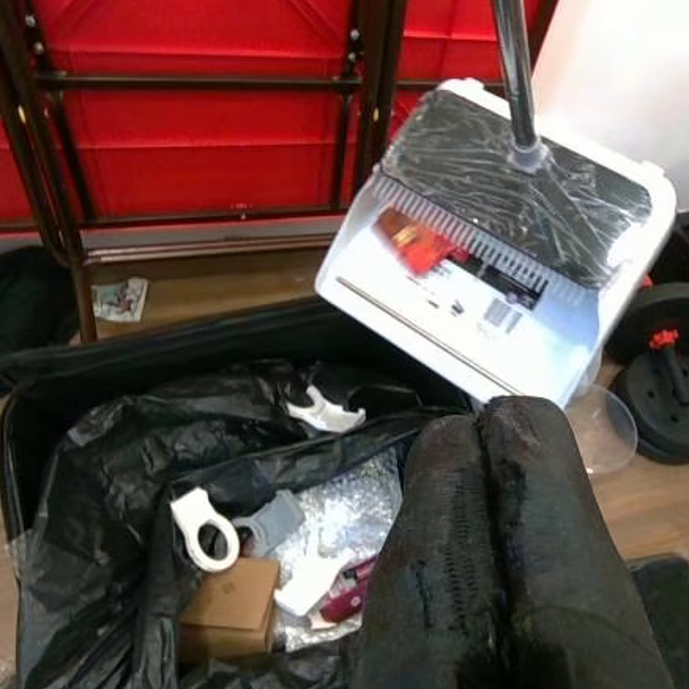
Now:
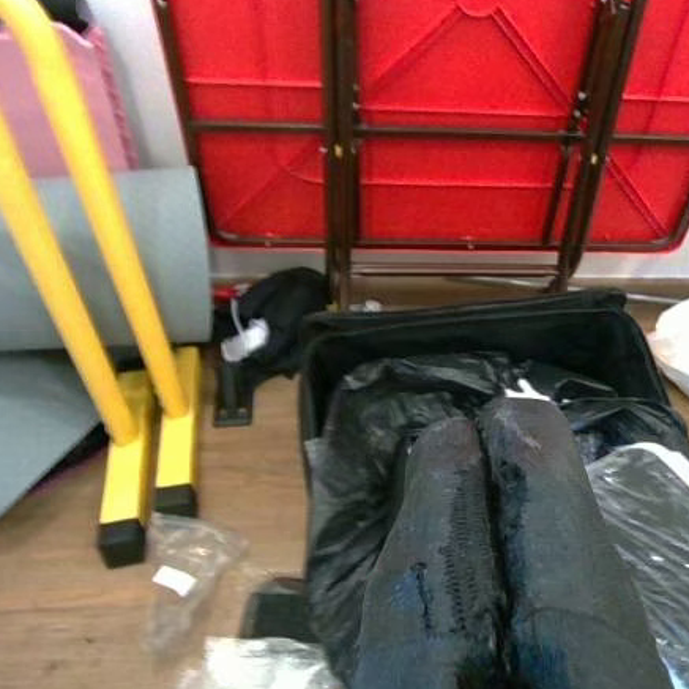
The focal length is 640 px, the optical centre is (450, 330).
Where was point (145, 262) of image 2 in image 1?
out of view
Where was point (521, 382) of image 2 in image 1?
[310, 390]
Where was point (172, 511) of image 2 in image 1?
out of view
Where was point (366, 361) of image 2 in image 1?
[97, 405]
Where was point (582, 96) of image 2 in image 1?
[355, 35]
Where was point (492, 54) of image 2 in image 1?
out of view
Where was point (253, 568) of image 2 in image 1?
out of view
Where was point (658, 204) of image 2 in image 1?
hidden
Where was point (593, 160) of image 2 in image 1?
[375, 114]
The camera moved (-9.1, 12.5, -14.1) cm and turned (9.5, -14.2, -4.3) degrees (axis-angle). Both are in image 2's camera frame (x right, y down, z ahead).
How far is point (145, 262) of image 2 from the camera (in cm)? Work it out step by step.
Same point in image 1: out of view, so can't triangulate
Depth: about 85.8 cm
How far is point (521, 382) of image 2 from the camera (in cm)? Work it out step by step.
Same point in image 1: (310, 390)
Lens distortion: small
Corrected for the turn = (310, 390) rotated by (-9.5, 14.2, 4.3) degrees = (461, 493)
Disparity in y = 493 - 382 = 111 px
Pixels from centre = 493 - 330 = 163 px
Depth = (focal length * move down - pixels from centre * move ahead) / disparity = (640 * 12.5 - 163 * (-14.1)) / 111 = (8000 - (-2298.3)) / 111 = 10298.3 / 111 = 92.8 cm
